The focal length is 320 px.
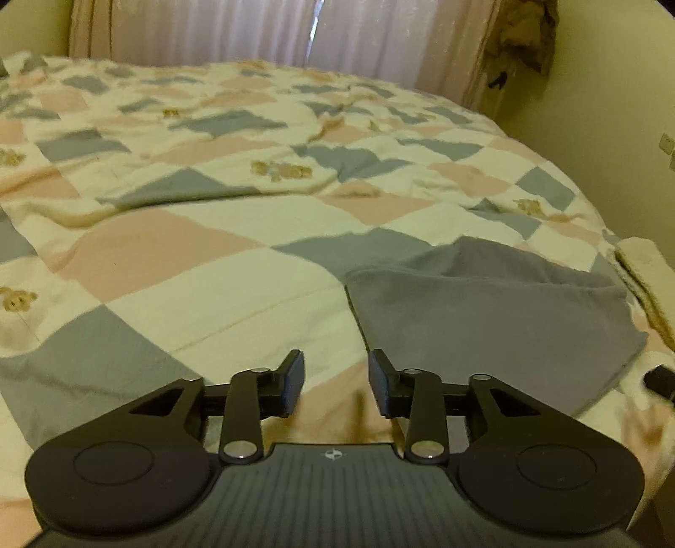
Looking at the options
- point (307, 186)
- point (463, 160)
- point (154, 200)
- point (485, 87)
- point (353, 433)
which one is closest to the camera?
point (353, 433)

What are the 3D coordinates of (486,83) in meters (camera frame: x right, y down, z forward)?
(1.003, -1.335, 1.599)

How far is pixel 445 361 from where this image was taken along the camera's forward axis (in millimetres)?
200

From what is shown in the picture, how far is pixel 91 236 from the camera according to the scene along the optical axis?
23.4 cm

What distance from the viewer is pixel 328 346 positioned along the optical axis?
0.198 m

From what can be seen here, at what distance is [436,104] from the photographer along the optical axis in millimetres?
998

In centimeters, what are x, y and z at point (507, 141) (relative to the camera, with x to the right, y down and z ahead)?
(44.0, -36.9, 65.9)

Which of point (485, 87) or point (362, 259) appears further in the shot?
point (485, 87)

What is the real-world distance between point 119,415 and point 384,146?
0.570 m

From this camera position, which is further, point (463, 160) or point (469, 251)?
point (463, 160)

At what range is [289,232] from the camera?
28.1 cm

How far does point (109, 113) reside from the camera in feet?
1.510

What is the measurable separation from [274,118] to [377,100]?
52.0 cm

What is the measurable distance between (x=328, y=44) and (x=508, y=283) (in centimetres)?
175.8

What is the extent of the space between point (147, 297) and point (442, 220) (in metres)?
0.331

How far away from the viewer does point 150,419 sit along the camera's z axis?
64mm

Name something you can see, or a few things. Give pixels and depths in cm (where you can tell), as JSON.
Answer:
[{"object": "cream folded cloth", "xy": [646, 270]}, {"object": "bed", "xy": [211, 270], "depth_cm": 21.9}]

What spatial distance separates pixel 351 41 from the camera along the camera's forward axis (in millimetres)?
1389
